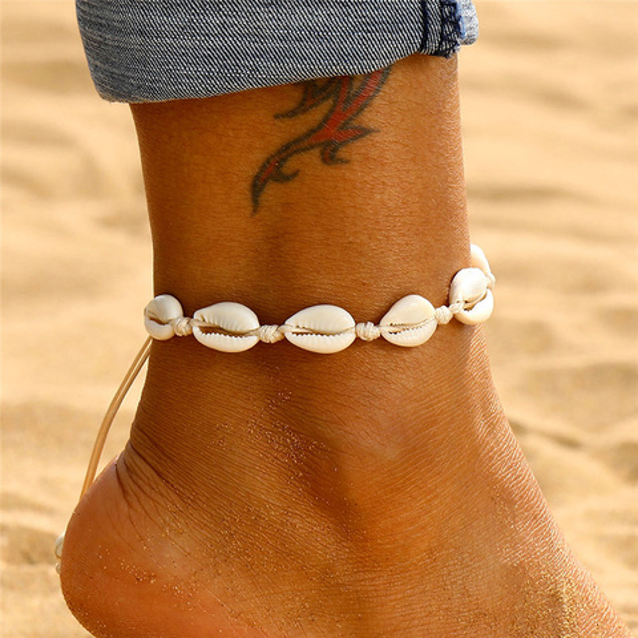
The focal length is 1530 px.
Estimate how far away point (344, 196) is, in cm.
37.8
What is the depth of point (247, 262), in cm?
38.8
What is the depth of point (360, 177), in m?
0.377
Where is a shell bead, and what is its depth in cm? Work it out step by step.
Location: (323, 324)
Edge pixels: (286, 330), (354, 328)
Span in the image = sqrt((354 - 286)^2 + (330 - 328)^2) = 68 px
Physical span: about 1.7 cm
Distance = focal length * physical span / span in the image = 1530 * 1.7 / 68 = 38.2 cm
